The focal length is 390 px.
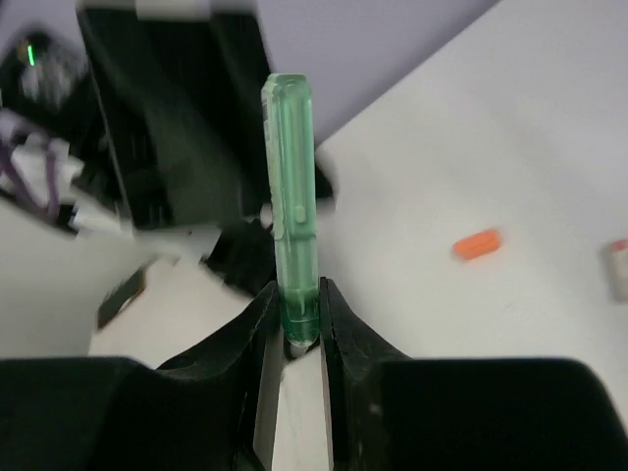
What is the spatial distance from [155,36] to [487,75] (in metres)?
0.500

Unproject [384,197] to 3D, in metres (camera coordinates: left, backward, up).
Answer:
(-0.095, -0.540, 0.056)

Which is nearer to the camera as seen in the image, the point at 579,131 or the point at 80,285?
the point at 579,131

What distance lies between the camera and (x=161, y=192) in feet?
0.565

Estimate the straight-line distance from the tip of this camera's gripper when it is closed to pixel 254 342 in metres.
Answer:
0.063

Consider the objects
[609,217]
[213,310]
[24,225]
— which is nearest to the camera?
[609,217]

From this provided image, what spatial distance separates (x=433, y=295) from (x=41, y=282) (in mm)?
820

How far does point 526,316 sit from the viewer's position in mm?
356

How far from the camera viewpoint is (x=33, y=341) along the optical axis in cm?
91.7

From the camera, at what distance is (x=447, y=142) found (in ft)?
1.693

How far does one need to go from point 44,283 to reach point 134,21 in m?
0.860

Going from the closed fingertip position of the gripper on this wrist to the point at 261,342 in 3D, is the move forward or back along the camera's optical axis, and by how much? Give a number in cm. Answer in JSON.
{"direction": "back", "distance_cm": 6.1}

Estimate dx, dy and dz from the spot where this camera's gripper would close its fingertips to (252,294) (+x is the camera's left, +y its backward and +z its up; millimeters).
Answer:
(69, -308, -47)

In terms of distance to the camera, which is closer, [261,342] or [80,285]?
[261,342]

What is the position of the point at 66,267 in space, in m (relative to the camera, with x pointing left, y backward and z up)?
(0.531, -0.818, -0.062)

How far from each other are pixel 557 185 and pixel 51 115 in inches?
17.27

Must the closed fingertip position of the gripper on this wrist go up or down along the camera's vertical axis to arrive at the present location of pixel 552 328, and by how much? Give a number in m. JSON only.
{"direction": "down", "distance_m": 0.060}

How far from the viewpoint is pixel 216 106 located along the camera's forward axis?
0.168 metres

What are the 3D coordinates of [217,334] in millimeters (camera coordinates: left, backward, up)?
(24, -93, -23)

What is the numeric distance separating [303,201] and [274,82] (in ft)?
0.113

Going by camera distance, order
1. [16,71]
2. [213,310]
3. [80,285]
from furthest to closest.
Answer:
[80,285] > [213,310] > [16,71]

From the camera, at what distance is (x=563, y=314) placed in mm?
339

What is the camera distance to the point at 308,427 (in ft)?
1.438

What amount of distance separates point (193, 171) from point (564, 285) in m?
0.346

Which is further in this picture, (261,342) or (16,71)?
(16,71)

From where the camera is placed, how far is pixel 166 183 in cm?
17.0

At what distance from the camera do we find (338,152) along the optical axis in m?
0.655
